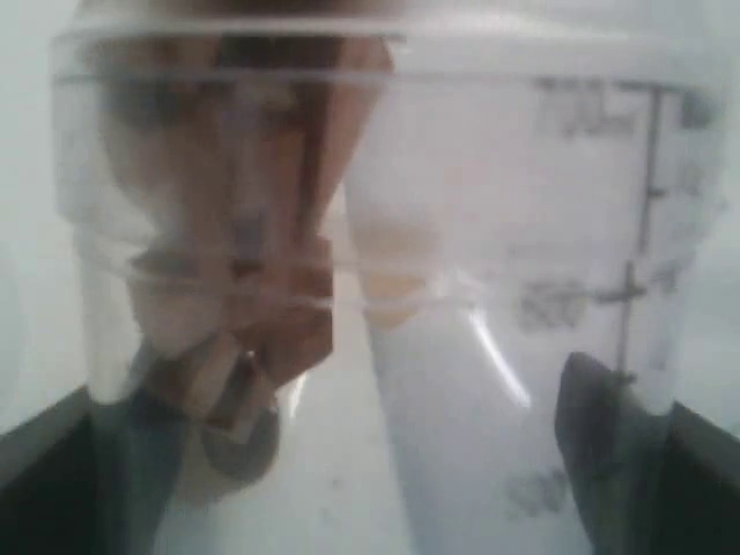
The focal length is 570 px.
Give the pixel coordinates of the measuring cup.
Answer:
(497, 231)

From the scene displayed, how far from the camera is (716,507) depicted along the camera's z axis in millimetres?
67

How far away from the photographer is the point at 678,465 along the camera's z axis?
7.6 centimetres

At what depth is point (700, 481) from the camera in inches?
2.83
